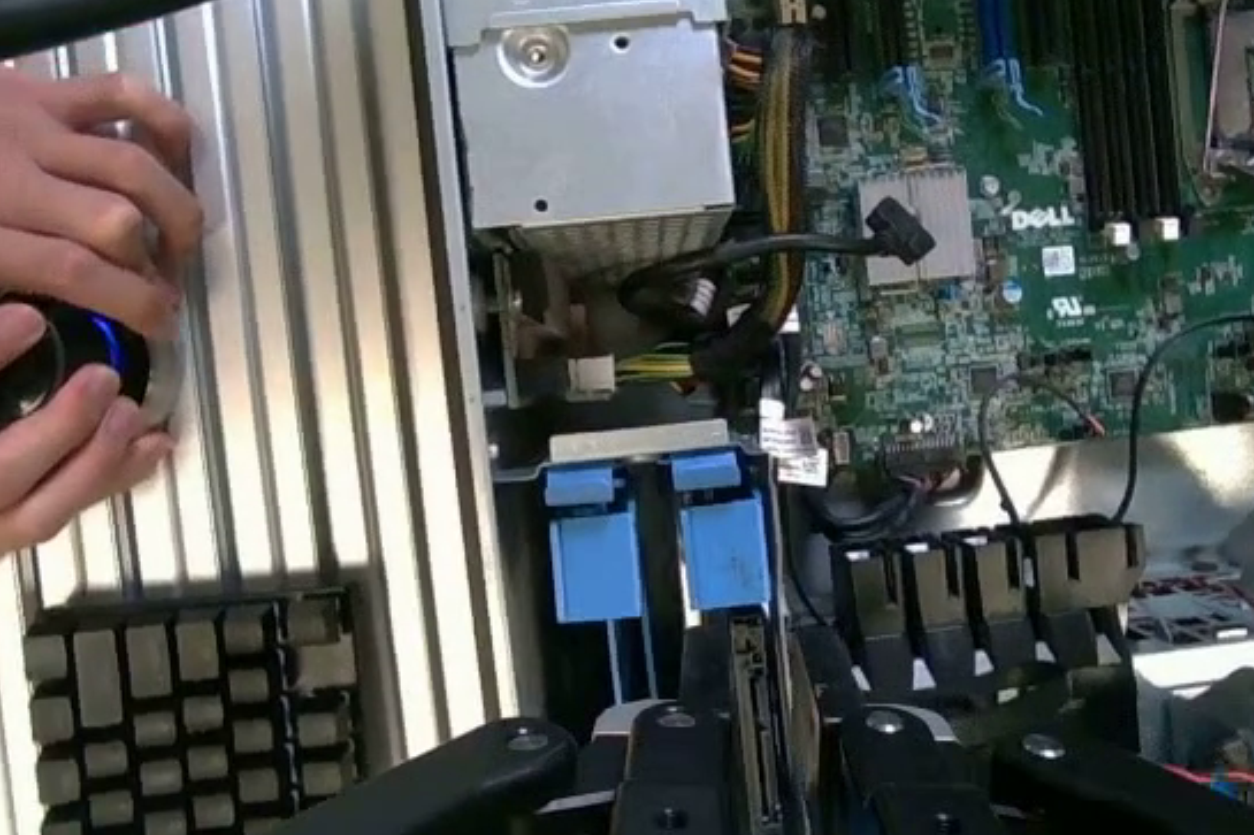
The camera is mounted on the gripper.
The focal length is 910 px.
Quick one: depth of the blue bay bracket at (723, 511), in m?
0.228 m

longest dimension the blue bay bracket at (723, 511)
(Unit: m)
0.039 m

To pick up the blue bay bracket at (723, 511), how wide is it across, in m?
0.021 m

